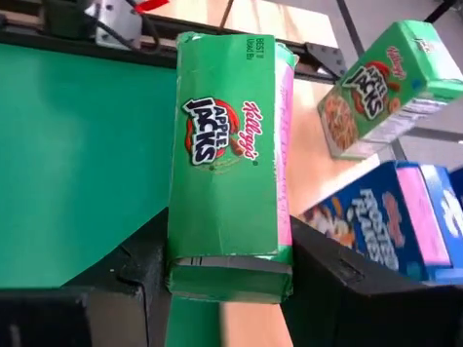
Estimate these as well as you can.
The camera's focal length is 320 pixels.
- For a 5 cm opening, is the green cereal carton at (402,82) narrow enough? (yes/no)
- no
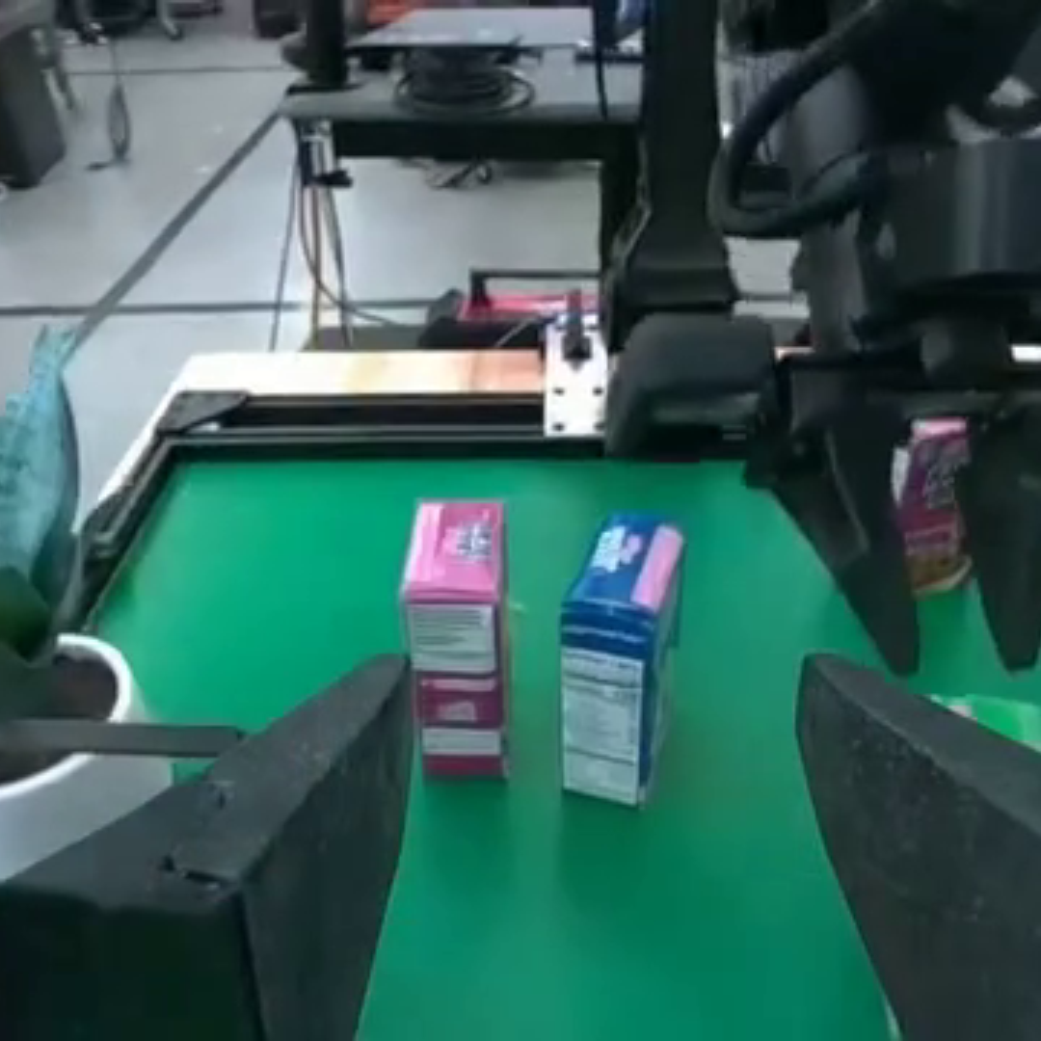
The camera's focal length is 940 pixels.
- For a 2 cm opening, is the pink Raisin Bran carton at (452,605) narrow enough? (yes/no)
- no
